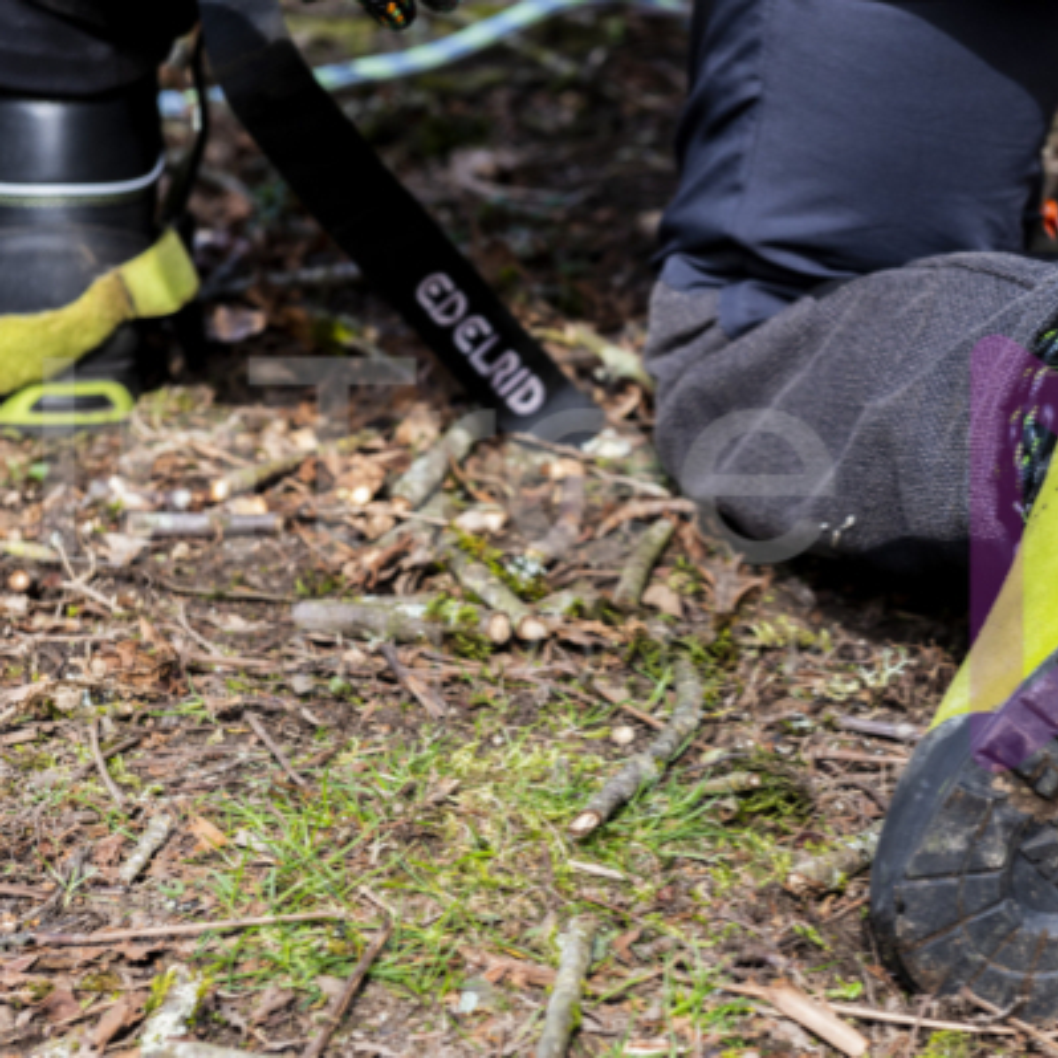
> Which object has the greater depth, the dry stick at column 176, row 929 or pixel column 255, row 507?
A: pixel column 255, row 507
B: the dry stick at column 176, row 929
A
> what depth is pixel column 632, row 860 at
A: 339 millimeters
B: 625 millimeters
B
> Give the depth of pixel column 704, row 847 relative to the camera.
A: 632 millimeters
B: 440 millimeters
A
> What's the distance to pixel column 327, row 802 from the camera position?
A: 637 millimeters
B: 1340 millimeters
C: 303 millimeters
A
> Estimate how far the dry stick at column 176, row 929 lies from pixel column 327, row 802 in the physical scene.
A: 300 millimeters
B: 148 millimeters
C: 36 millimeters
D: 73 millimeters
D
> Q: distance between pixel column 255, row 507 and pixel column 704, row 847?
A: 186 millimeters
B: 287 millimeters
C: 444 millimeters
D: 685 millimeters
B
